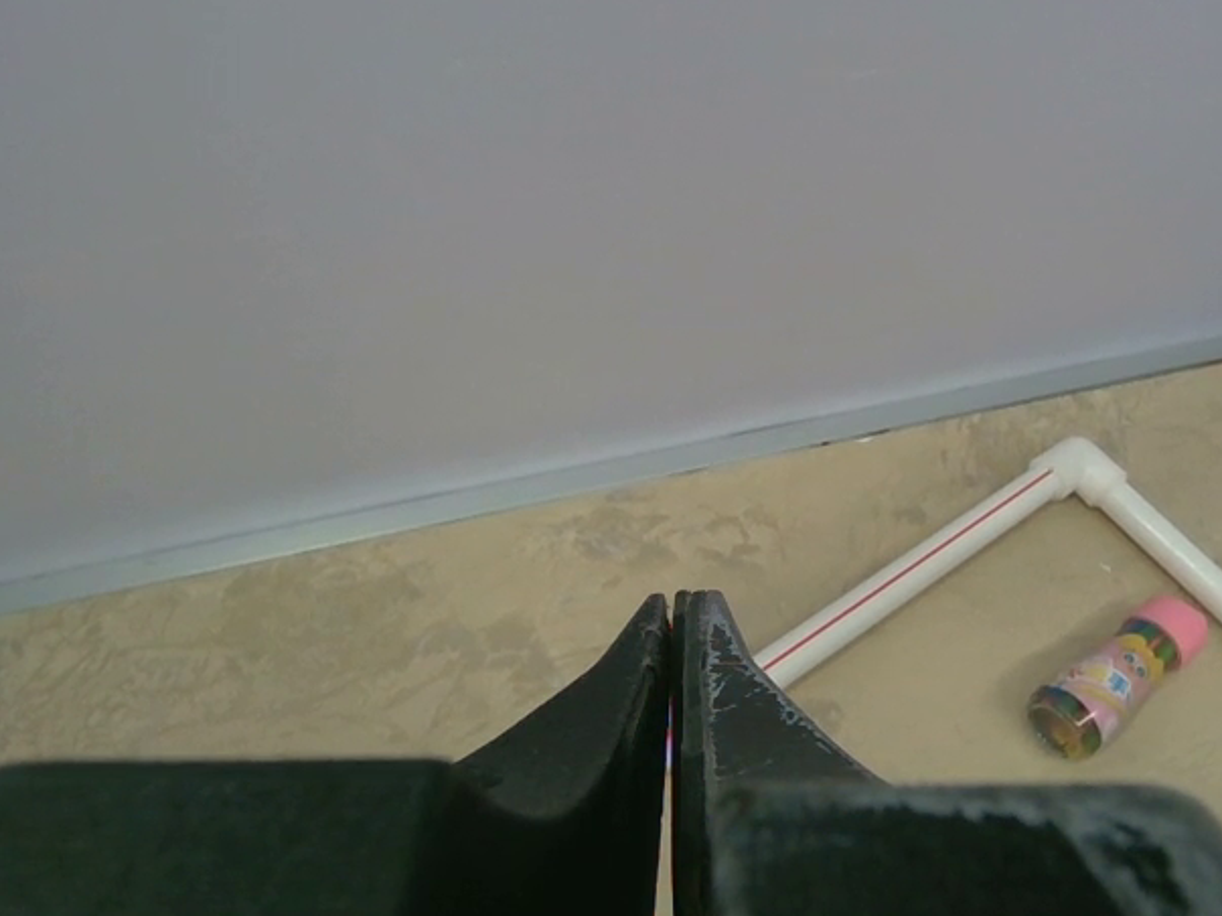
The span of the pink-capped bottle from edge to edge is 36 millimeters.
